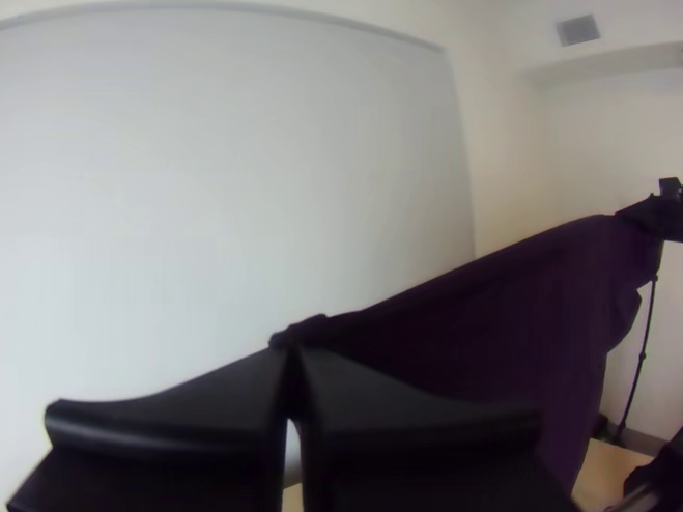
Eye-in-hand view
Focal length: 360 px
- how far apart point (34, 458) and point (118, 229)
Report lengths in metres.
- 0.677 metres
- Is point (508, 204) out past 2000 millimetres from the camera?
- No
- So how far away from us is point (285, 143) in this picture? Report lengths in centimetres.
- 85.0 centimetres
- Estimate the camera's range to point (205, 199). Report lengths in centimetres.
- 76.6 centimetres
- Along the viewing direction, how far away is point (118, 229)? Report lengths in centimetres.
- 67.2 centimetres
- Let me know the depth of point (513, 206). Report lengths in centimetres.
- 130.4 centimetres
